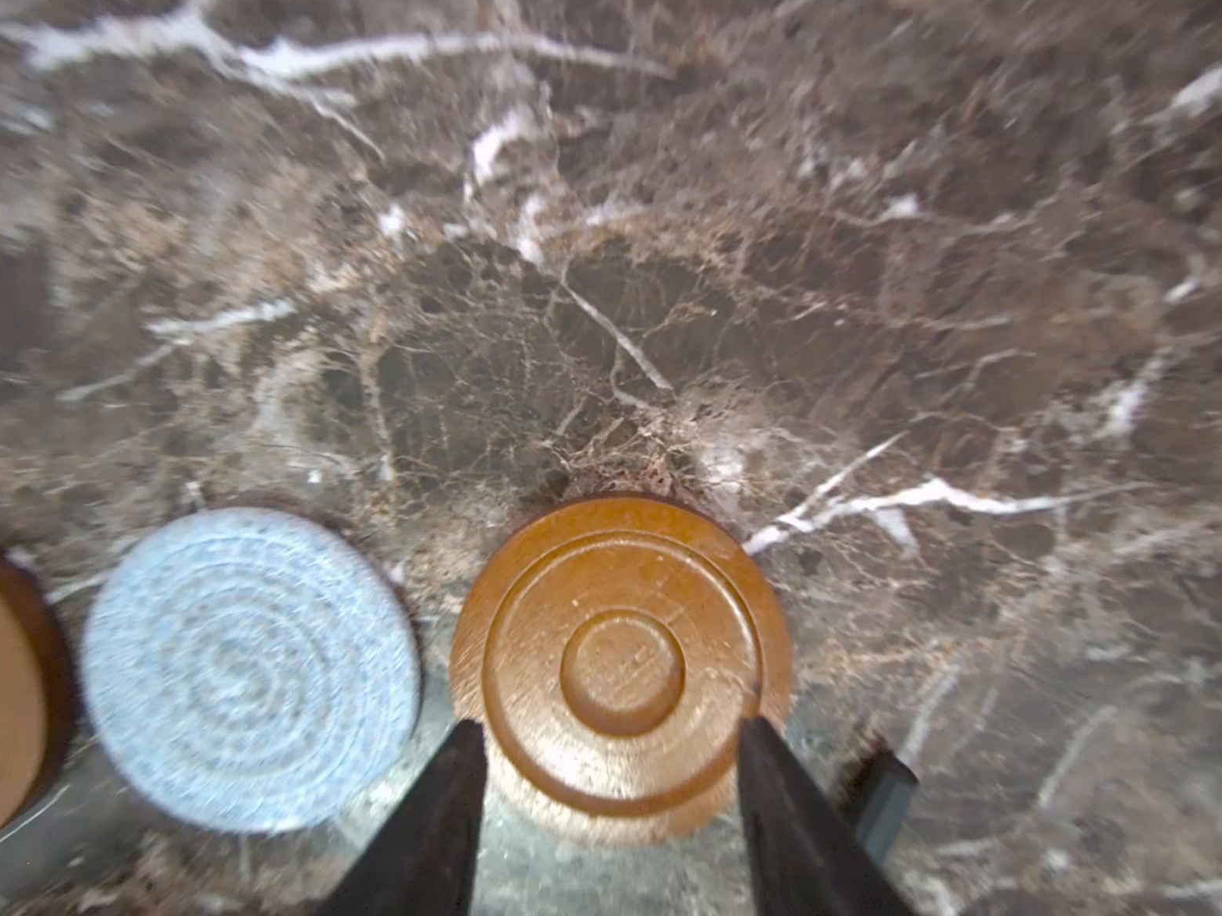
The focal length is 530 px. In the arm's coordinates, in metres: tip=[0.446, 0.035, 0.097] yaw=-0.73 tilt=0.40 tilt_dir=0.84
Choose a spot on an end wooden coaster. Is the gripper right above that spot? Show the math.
End wooden coaster: pixel (619, 653)
Where the gripper would land: (609, 603)
Offset right in the picture ~ 0.003 m
Offset up in the picture ~ -0.016 m
Picture right, in the arm's axes = (cos(yaw), sin(yaw)) = (cos(-0.73), sin(-0.73)) = (0.745, -0.667)
Picture up, in the arm's axes = (-sin(yaw), cos(yaw)) = (0.667, 0.745)
Move = offset right * picture right + offset up * picture up = 0.003 * (0.745, -0.667) + (-0.016) * (0.667, 0.745) = (-0.008, -0.014) m
Goal = tip + move = (0.446, 0.035) + (-0.008, -0.014) = (0.438, 0.021) m
Distance to move = sqrt((-0.008)**2 + (-0.014)**2) = 0.016 m
Lined up (within 0.02 m)? 0.016 < 0.02, so yes
